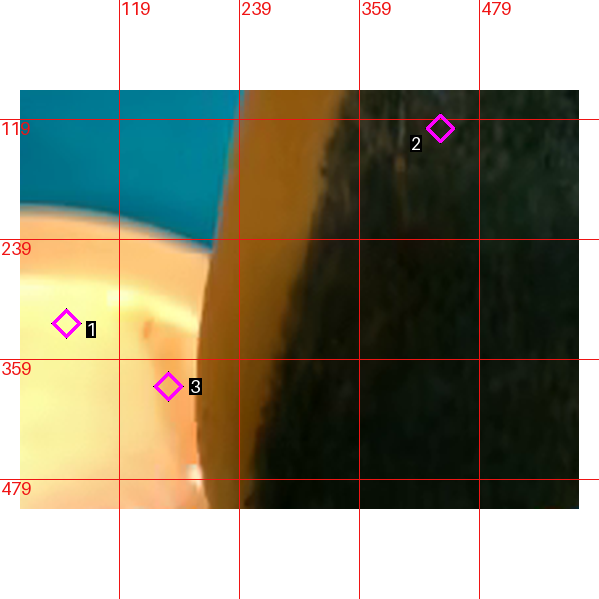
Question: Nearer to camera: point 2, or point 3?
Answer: Point 2.

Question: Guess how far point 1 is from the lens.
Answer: Approx. 211 mm.

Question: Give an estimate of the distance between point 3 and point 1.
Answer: Approx. 30 mm.

